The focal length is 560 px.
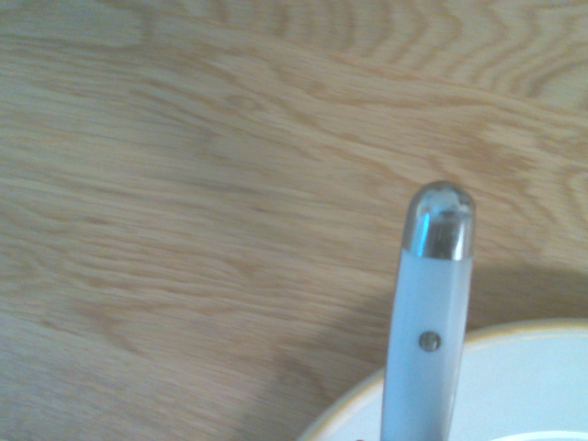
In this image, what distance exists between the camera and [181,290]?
24.2 cm

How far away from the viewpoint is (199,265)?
9.54 inches

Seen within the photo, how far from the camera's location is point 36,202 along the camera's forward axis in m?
0.25

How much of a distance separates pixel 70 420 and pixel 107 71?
0.15 meters

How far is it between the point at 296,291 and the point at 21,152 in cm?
13.8

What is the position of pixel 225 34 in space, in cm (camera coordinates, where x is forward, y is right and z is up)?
(25.2, -3.1, 8.2)

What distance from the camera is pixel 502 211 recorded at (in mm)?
235

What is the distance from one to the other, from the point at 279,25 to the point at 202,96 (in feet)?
0.15

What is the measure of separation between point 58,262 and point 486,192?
0.19 meters

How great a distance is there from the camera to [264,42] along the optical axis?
9.87 inches

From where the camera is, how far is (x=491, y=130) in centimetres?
23.9

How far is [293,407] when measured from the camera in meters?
0.23

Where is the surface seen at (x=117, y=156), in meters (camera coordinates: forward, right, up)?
(0.249, -0.079, 0.026)

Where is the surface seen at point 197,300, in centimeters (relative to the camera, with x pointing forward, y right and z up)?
(24.1, -4.2, -3.7)

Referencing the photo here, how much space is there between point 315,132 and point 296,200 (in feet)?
0.10

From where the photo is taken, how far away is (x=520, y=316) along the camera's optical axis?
23.1 centimetres

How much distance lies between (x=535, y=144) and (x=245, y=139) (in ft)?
0.41

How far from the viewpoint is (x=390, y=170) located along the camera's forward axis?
241 millimetres

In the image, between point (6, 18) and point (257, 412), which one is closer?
point (257, 412)
